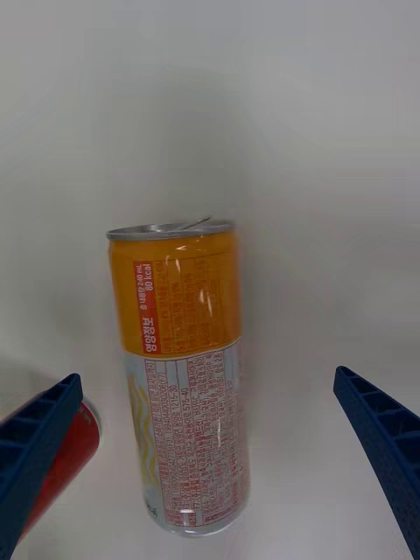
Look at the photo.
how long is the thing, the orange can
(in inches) 5.4 in.
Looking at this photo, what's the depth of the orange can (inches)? 5.0 in.
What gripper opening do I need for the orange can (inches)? 1.8 in.
